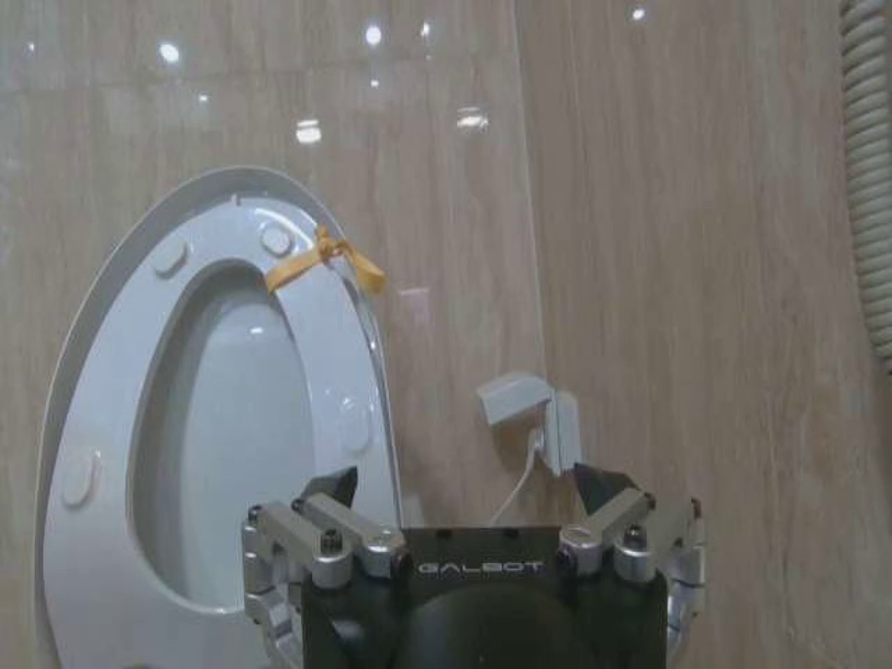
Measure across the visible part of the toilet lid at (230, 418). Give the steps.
Actual size ~ 37.7 cm
Edges: (46, 418), (388, 418)
Apparent size = 388 - 46 = 342 px
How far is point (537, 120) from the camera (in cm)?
87.6
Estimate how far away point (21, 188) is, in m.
0.796
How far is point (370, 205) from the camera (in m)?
0.857
